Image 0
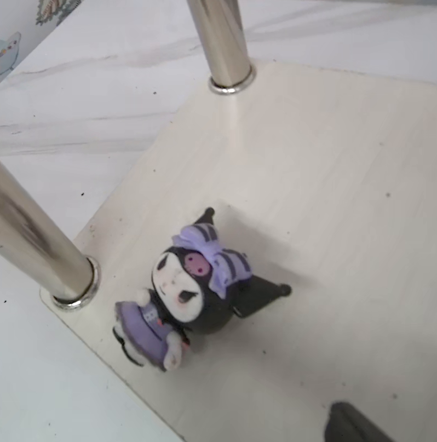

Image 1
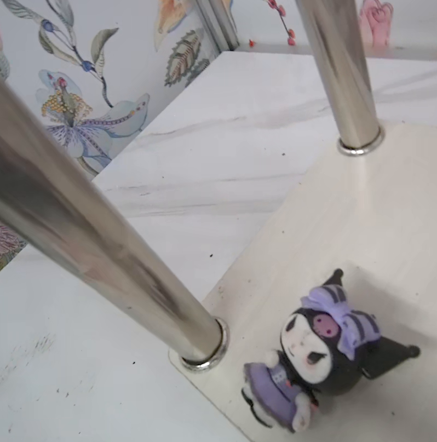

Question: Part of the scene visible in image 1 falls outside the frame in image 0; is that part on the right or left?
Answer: left

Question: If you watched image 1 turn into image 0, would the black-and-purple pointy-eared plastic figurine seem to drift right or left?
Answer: left

